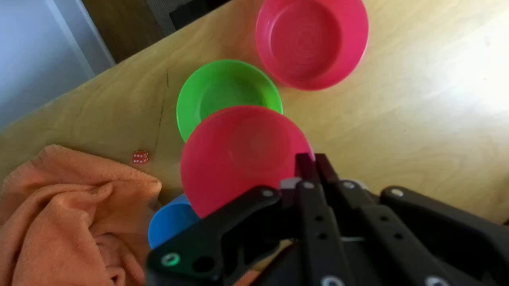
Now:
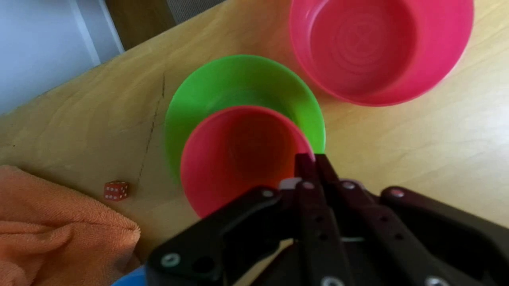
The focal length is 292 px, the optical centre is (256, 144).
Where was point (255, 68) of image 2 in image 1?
[234, 67]
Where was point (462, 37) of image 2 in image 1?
[363, 44]
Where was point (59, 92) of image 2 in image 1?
[86, 87]
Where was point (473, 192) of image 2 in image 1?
[379, 139]
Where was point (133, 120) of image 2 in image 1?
[147, 105]
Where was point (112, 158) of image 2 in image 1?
[134, 133]
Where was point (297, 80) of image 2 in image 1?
[263, 75]
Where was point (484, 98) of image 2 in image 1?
[385, 78]
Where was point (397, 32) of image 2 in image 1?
[329, 35]
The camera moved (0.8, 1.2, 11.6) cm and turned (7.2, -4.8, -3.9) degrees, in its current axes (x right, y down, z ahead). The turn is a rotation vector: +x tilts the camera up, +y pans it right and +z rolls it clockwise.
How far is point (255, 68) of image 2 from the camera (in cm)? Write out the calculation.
In image 1: (234, 67)
Lens distortion: small
Corrected for the turn = (234, 67) rotated by (-7.2, 4.8, 3.9) degrees = (263, 105)
Shift in y = 105 - 68 = 37 px
Pixels from centre = 105 - 144 = -39 px
Depth = (focal length * move down - pixels from centre * move ahead) / shift = (292 * 1.2 - (-39) * 11.6) / 37 = (350.4 - (-452.4)) / 37 = 802.8 / 37 = 21.7 cm
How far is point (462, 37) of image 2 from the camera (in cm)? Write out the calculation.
In image 1: (363, 44)
Lens distortion: small
Corrected for the turn = (363, 44) rotated by (-7.2, 4.8, 3.9) degrees = (393, 89)
Shift in x = 393 - 462 = -69 px
Pixels from centre = 393 - 256 = 137 px
Depth = (focal length * move right - pixels from centre * move ahead) / shift = (292 * 0.8 - 137 * 11.6) / (-69) = (233.6 - 1589.2) / (-69) = -1355.6 / (-69) = 19.6 cm
